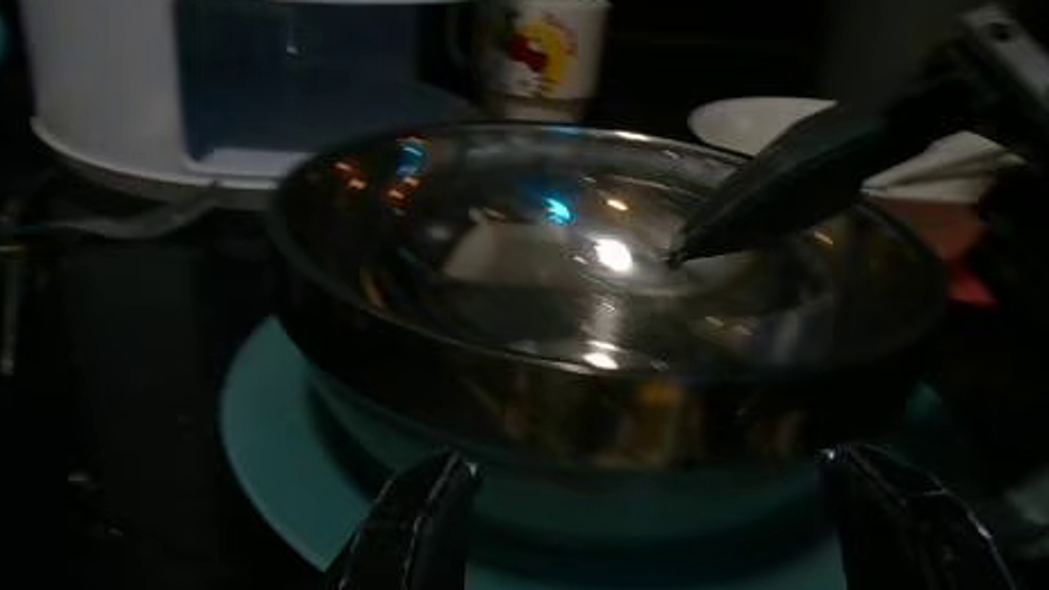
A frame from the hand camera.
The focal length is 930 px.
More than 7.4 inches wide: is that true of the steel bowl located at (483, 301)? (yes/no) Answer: no
